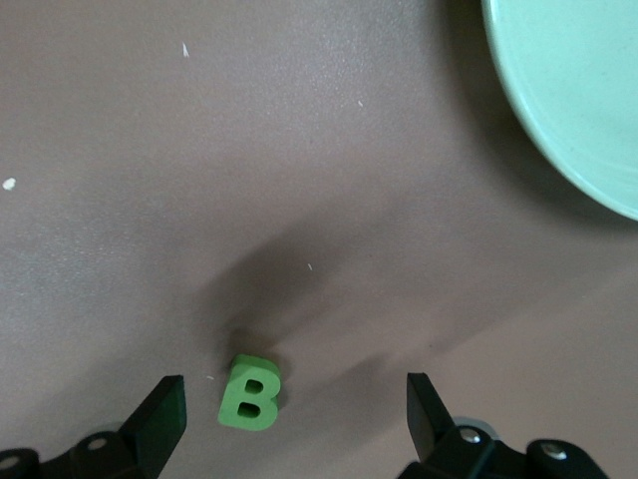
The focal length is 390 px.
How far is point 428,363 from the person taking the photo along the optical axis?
0.578 feet

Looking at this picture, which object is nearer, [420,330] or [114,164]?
[114,164]

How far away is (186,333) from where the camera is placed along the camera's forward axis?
16.2 cm

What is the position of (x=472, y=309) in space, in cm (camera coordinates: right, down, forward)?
(6.7, 3.1, 17.2)

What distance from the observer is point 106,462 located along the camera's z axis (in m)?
0.096

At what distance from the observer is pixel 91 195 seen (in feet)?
0.476

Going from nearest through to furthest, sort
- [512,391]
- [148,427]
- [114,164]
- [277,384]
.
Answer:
[148,427]
[114,164]
[277,384]
[512,391]

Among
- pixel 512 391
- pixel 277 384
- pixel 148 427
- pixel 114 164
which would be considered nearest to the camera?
pixel 148 427

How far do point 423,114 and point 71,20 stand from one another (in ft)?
0.424

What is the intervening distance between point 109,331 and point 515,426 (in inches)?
7.66

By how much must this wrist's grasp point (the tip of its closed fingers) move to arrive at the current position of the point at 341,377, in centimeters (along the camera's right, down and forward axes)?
(2.0, 0.2, 1.0)

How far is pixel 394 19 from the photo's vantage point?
0.140m

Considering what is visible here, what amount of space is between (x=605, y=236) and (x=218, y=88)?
6.84 inches

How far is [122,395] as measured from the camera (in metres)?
0.166

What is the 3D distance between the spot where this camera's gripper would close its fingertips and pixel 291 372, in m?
0.008

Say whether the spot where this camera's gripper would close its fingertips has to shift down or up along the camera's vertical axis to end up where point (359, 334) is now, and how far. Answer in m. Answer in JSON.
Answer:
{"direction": "up", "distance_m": 0.019}

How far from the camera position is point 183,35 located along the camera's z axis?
0.445 ft

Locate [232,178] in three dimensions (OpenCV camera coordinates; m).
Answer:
(-0.034, -0.024, 0.149)

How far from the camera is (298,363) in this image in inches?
6.70

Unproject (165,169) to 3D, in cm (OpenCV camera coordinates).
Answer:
(-5.9, -2.7, 14.6)

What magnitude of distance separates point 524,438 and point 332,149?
0.563ft

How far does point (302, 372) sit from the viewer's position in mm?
172

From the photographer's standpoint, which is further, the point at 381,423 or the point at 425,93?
the point at 381,423

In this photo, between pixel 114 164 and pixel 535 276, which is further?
pixel 535 276

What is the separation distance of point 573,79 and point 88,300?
0.210m

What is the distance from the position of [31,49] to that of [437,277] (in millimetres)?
174

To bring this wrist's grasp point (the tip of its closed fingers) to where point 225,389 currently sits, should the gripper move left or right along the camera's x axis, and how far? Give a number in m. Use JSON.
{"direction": "left", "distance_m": 0.030}
